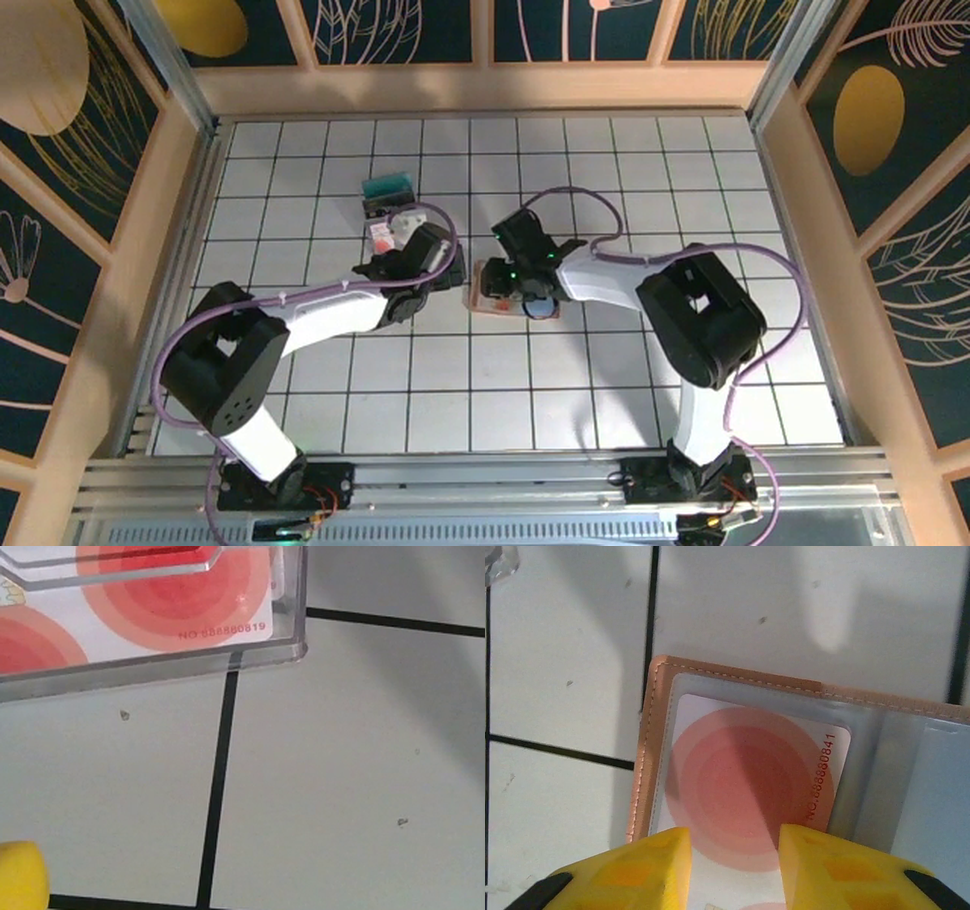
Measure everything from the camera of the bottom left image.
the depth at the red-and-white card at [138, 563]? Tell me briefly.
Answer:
Somewhere near 14.1 cm.
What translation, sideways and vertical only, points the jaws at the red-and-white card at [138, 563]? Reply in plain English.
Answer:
4.4 cm to the left and 3.9 cm up in the gripper's frame.
